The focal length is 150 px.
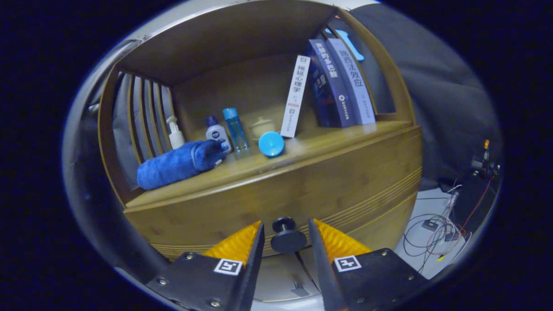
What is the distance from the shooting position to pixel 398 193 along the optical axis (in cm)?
17.9

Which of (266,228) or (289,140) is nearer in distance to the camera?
(266,228)

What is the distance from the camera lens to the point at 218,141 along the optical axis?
363 mm

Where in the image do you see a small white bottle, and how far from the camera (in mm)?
(216, 132), 417 mm

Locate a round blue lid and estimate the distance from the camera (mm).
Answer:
(270,143), 181 mm

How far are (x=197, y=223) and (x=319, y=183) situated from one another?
6.31 inches

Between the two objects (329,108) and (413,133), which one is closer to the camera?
(413,133)

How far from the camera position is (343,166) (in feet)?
0.543

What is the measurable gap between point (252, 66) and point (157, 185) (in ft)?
1.705

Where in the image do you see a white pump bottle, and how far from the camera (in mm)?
(175, 132), 374 mm

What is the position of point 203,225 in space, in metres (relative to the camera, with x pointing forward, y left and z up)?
(0.151, 0.092, -0.095)

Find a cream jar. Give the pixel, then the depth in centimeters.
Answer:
[262, 127], 39.1 centimeters

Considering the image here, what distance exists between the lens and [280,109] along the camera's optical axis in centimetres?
49.5

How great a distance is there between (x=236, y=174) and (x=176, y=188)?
9.8 cm

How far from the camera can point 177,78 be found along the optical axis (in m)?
0.389

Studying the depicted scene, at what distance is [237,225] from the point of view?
0.156 m

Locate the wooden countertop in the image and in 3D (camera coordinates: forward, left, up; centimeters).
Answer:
[319, 148], at (17.2, -5.1, 1.0)

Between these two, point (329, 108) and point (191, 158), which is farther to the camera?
point (329, 108)

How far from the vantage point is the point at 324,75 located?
278 millimetres

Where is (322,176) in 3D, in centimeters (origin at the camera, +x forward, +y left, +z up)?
(16.3, -5.1, -2.7)

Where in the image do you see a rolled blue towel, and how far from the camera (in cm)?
[179,163], 20.6 cm

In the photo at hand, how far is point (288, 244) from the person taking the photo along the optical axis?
12.2 cm

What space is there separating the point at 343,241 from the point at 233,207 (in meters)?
0.118
